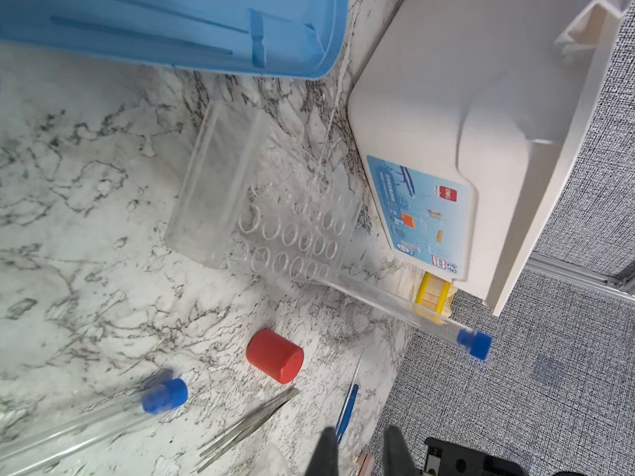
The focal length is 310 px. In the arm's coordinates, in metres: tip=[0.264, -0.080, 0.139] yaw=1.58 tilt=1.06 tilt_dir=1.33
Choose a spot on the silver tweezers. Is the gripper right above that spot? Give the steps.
Silver tweezers: pixel (252, 421)
Going straight down, the gripper lands at: (104, 288)
Offset right in the image ~ 0.036 m
Offset up in the image ~ -0.179 m
Image right, in the arm's axes = (cos(yaw), sin(yaw)) = (cos(1.58), sin(1.58)) = (-0.009, 1.000)
Image up, in the arm's axes = (-sin(yaw), cos(yaw)) = (-1.000, -0.009)
Move = offset right * image right + offset up * image up = 0.036 * (-0.009, 1.000) + (-0.179) * (-1.000, -0.009) = (0.179, 0.038) m
New position = tip + move = (0.264, -0.080) + (0.179, 0.038) = (0.443, -0.042) m
Length of the move = sqrt(0.179**2 + 0.038**2) = 0.183 m
Lined up (within 0.02 m)? 0.183 >= 0.02, so no
